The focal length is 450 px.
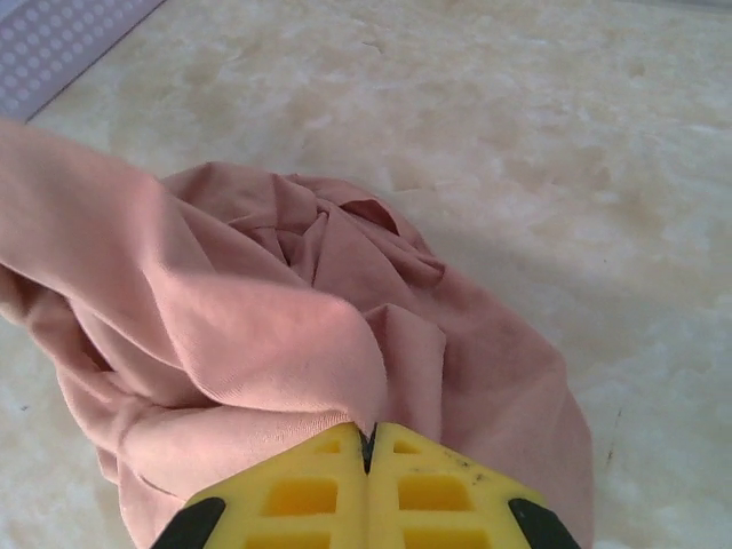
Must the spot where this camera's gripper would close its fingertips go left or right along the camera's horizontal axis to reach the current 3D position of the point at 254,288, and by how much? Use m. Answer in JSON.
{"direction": "left", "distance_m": 0.030}

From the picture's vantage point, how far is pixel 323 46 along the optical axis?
0.439 meters

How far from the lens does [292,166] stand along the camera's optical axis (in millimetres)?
375

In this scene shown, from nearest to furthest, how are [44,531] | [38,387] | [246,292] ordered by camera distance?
[246,292]
[44,531]
[38,387]

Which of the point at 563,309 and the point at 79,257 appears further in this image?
the point at 563,309

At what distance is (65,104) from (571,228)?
0.505 metres

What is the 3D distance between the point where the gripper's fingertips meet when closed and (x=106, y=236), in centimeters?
10.1

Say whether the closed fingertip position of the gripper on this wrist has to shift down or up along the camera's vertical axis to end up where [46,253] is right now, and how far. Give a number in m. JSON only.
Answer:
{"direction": "up", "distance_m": 0.043}

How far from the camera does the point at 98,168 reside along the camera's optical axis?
134 millimetres

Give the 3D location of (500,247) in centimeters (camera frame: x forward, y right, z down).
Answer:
(31.0, 9.2, -2.2)

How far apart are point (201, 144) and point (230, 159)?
3.8cm

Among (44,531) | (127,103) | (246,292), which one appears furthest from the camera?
(127,103)

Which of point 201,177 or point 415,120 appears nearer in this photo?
point 201,177

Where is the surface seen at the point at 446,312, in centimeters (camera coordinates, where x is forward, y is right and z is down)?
(26.7, 4.8, 2.0)

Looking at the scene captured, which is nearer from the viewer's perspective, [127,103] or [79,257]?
[79,257]

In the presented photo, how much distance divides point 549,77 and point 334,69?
19.1 cm

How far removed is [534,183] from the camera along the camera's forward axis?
32.8 cm

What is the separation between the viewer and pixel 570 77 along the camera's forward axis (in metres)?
0.369

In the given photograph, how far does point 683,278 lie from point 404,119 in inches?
9.27

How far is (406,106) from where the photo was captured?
38.3cm

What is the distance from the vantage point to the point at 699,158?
31.5cm

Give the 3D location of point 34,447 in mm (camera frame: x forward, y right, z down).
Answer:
(300, -223, 113)

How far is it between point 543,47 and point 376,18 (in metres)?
0.165

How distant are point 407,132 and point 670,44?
229mm

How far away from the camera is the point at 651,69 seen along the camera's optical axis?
35.8cm

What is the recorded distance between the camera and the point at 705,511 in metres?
0.225

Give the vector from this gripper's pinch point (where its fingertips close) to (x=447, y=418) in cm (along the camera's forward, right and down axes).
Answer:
(14.2, 4.2, 3.7)
